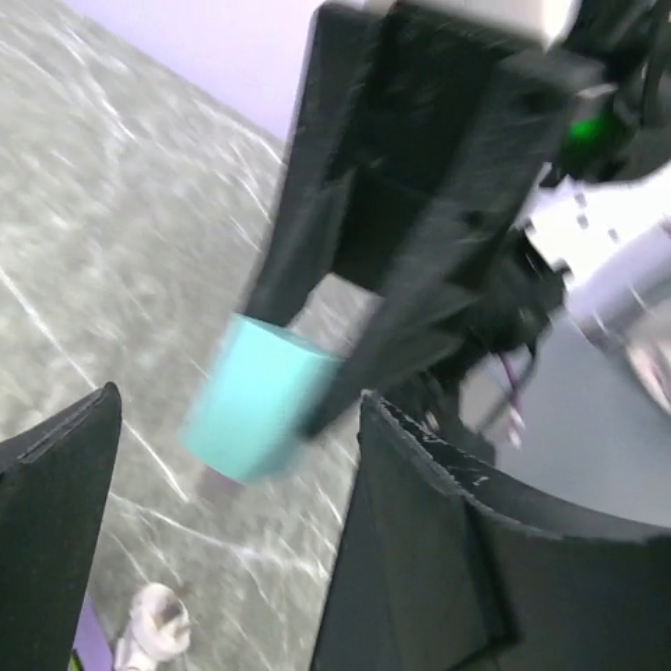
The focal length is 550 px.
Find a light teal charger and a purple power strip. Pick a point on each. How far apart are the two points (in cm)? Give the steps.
Light teal charger: pixel (267, 376), depth ≈ 15.1 cm
Purple power strip: pixel (90, 629), depth ≈ 24.3 cm
Gap across the image ≈ 14.3 cm
Depth gap = 24.3 − 15.1 = 9.2 cm
Straight-line distance = √(gap across the image² + depth gap²) = √(14.3² + 9.2²) = 17.0 cm
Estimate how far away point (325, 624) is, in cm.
32.4
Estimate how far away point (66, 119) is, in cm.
52.1
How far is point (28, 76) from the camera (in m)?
0.54
